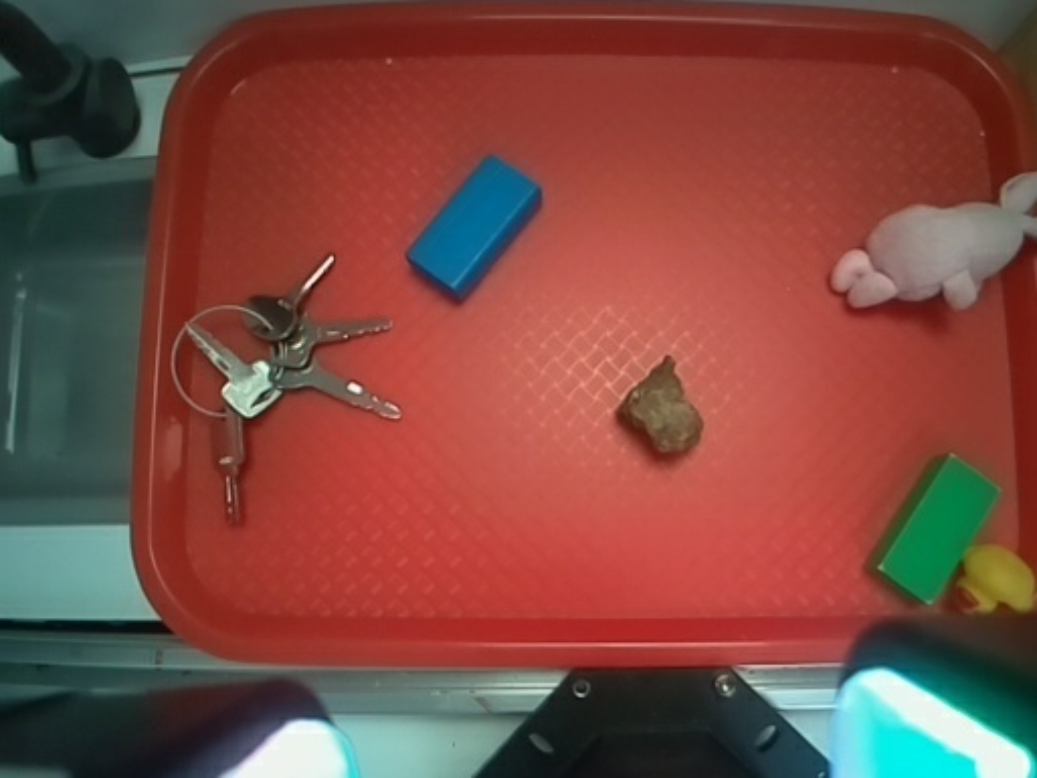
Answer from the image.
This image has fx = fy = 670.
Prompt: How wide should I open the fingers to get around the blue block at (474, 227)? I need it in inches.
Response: 1.3 inches wide.

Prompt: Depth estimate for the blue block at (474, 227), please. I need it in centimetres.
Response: That's 29.3 centimetres.

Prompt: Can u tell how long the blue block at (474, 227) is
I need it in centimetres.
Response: I'd say 6.3 centimetres.

